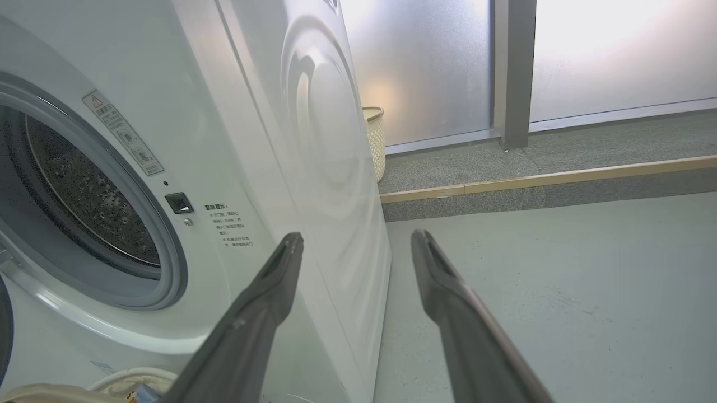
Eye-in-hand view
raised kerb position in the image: column 560, row 178
